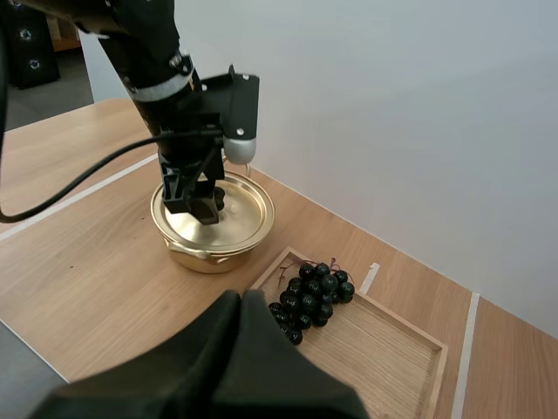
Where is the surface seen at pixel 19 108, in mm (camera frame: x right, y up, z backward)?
(-1426, 564, -1811)

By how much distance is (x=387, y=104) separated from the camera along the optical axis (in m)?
0.473

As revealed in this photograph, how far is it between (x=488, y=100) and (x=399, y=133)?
11.6 cm

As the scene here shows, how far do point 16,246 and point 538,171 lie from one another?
0.684 meters

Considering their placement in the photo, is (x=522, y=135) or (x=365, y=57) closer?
(x=522, y=135)

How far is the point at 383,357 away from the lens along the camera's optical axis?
1.426 feet

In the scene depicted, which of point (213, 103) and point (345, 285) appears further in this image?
point (345, 285)

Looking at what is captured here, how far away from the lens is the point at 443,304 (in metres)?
0.528

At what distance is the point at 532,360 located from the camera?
488mm

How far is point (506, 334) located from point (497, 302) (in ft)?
0.176

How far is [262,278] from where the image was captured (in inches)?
18.27

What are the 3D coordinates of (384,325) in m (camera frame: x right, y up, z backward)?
(0.141, -0.157, -0.469)

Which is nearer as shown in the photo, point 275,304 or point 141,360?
point 141,360

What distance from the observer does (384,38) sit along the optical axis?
1.413 ft

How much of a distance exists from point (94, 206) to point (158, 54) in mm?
339

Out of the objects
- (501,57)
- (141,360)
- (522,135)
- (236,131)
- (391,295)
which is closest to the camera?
(141,360)

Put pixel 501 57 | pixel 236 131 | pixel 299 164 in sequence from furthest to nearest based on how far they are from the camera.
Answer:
pixel 299 164
pixel 501 57
pixel 236 131

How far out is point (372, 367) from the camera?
42.2 cm

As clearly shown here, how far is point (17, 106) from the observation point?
1.820 m

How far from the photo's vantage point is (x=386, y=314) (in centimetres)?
47.0

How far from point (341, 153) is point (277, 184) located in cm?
15.4

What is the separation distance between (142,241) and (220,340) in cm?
45.8

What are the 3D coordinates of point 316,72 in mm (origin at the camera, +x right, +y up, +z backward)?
(51, 210, -502)
